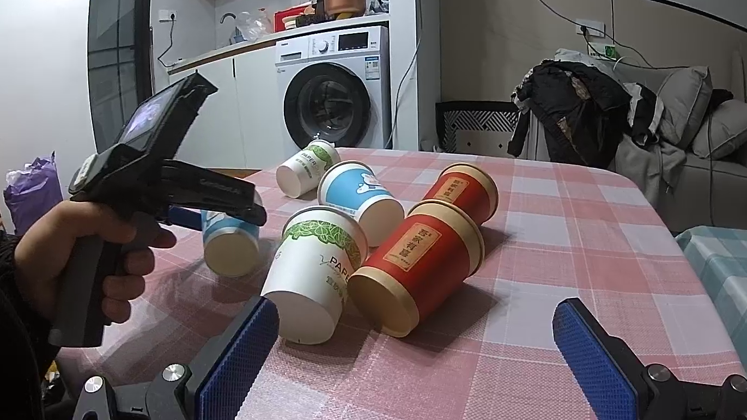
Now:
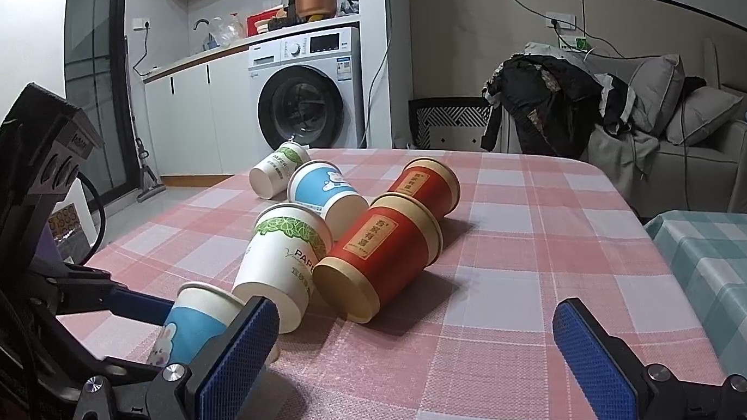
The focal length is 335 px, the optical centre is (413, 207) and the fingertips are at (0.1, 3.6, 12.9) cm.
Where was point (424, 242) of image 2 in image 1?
[466, 253]
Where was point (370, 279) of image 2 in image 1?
[411, 292]
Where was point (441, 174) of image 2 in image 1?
[480, 181]
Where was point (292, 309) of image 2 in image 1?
[326, 319]
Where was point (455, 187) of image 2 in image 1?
[494, 195]
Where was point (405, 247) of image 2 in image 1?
[447, 258]
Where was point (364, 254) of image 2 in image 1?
[406, 266]
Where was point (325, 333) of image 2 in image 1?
[358, 346]
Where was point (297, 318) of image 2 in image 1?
[329, 329]
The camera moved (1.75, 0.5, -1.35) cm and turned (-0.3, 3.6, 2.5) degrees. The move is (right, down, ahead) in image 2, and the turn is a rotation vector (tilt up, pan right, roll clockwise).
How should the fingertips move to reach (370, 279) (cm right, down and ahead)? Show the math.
Match in image 1: (411, 292)
Lens distortion: small
Without the rotation = (411, 292) rotated by (0.3, -3.6, -2.5) degrees = (394, 291)
Disparity in x = 394 - 370 = 24 px
Pixels from centre = 394 - 413 = -19 px
Depth = (focal length * move right - pixels from centre * move ahead) / disparity = (335 * 1.75 - (-19) * (-1.35)) / 24 = (586.25 - 25.65) / 24 = 560.6 / 24 = 23.4 cm
Right of the camera = (x - centre x) * depth / focal length = (370 - 413) * 23.4 / 335 = -3.0 cm
Down from the camera = (y - centre y) * depth / focal length = (279 - 207) * 23.4 / 335 = 5.0 cm
Offset = (right, down, depth) - fingertips = (-3.0, 5.0, 23.4) - (0.1, 3.6, 12.9) = (-3.1, 1.4, 10.5) cm
Between the fingers? no
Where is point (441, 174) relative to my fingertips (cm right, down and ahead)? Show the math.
Match in image 1: (480, 181)
Lens distortion: too large to triangulate
Depth ≈ 37.0 cm
Right of the camera = (x - centre x) * depth / focal length = (441 - 413) * 37.0 / 335 = 3.1 cm
Down from the camera = (y - centre y) * depth / focal length = (174 - 207) * 37.0 / 335 = -3.6 cm
Offset = (right, down, depth) - fingertips = (3.1, -3.6, 37.0) - (0.1, 3.6, 12.9) = (3.0, -7.2, 24.1) cm
Between the fingers? no
